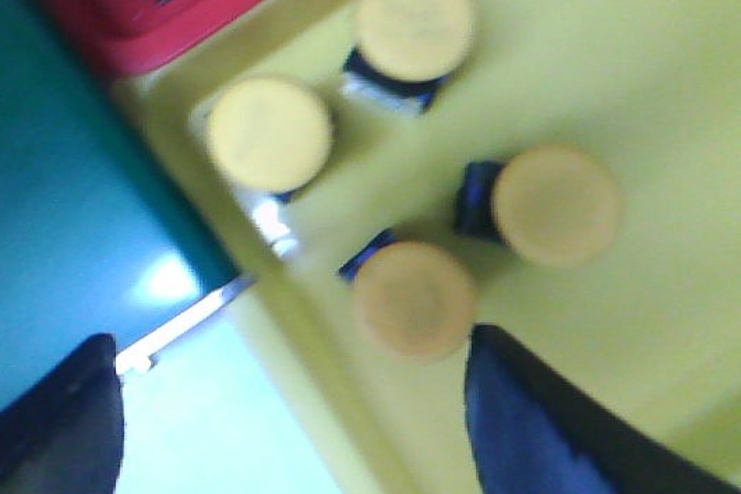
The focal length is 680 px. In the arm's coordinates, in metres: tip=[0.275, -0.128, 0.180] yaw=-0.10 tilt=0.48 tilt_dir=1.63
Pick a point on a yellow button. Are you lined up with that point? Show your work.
Yellow button: pixel (413, 290)
Spot straight below the gripper: (333, 318)
Offset right in the image ≈ 0.027 m
Offset up in the image ≈ 0.012 m
Image right, in the arm's axes = (cos(yaw), sin(yaw)) = (cos(-0.10), sin(-0.10)) = (0.995, -0.100)
Image up, in the arm's axes = (-sin(yaw), cos(yaw)) = (0.100, 0.995)
Move = offset right * image right + offset up * image up = 0.027 * (0.995, -0.100) + 0.012 * (0.100, 0.995) = (0.028, 0.009) m
Goal = tip + move = (0.275, -0.128) + (0.028, 0.009) = (0.303, -0.119) m
Distance to move = sqrt(0.028^2 + 0.009^2) = 0.029 m
Lined up (within 0.02 m)? 0.029 >= 0.02, so no
